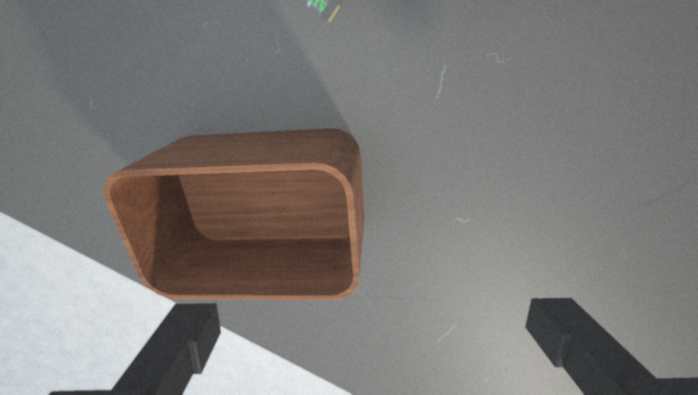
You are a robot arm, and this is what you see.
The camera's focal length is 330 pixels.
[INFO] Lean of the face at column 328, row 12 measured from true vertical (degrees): 14°
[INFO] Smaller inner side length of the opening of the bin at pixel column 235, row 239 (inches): 2.0 in
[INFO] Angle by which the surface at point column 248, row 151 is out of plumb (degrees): 0°
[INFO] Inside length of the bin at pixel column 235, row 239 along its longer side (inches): 3.3 in
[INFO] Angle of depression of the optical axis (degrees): 63°
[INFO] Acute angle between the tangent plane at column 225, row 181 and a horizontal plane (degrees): 0°
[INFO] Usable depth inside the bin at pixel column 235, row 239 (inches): 1.6 in
